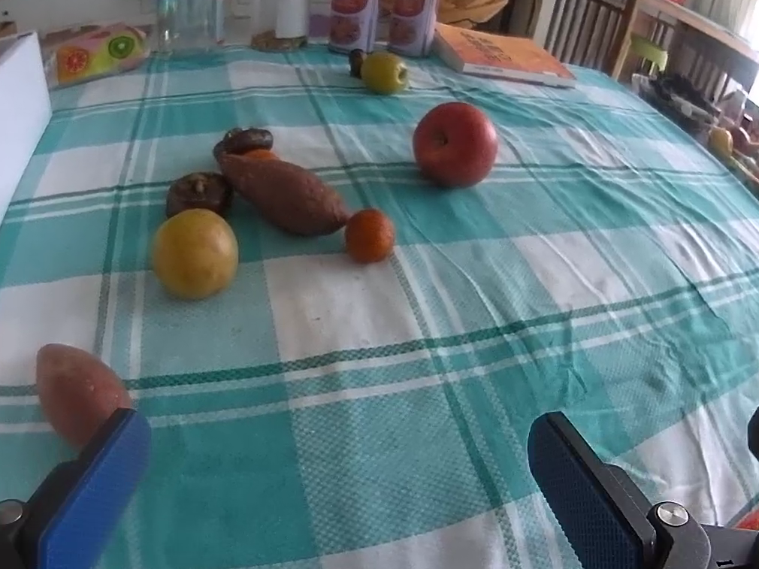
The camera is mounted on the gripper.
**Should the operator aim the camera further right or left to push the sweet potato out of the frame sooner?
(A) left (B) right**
B

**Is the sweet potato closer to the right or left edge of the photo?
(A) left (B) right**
A

